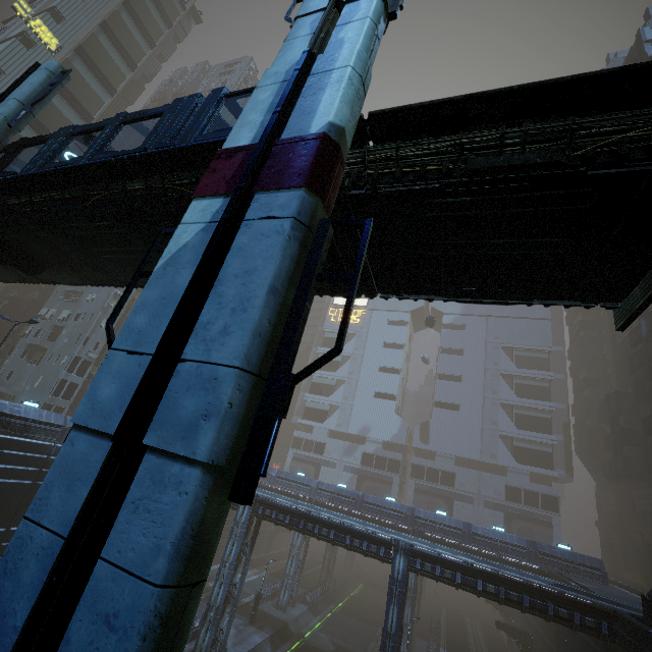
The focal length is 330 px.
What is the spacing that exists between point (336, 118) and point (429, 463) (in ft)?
219

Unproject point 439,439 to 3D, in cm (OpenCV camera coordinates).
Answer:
(2201, 2201, 6316)

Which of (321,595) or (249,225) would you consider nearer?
(249,225)

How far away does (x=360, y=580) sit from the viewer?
196ft

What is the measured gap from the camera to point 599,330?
63.2m

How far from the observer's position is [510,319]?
229 ft

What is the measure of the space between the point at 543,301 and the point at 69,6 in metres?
64.6

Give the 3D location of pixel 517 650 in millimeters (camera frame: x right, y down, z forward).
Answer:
(25214, 42830, 43031)

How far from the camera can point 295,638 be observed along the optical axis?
33.1m

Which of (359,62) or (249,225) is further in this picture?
(359,62)

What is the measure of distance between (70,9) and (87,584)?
65.3 m

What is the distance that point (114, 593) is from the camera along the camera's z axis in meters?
2.64

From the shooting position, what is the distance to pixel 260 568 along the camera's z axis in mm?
49688

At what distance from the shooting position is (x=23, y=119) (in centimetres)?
1249

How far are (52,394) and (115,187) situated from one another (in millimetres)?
40991

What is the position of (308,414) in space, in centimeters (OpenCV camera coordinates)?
(-408, 2016, 7456)

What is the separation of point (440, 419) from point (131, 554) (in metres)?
68.7

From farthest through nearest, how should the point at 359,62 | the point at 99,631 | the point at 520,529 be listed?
the point at 520,529
the point at 359,62
the point at 99,631

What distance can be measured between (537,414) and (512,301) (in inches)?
2540

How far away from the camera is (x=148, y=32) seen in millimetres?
48531

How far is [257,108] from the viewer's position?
575cm

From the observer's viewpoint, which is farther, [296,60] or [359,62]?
[296,60]

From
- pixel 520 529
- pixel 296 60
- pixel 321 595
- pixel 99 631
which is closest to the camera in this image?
pixel 99 631
